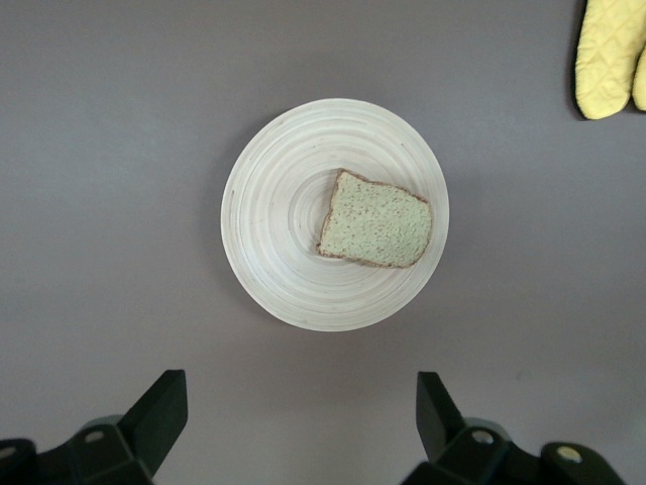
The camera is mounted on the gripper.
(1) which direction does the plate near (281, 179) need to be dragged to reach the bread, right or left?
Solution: Right.
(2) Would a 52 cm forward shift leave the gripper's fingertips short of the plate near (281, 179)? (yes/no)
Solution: No.
